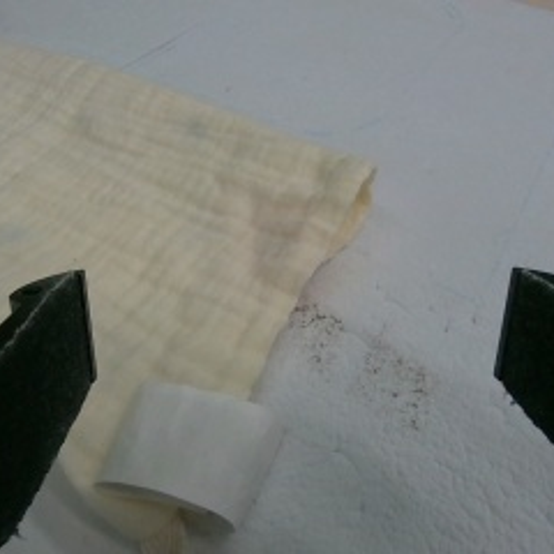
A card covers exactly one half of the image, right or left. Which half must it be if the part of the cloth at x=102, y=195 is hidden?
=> Left
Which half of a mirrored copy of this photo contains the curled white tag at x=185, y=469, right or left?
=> Right
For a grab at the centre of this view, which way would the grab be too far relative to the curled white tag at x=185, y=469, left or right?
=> Right
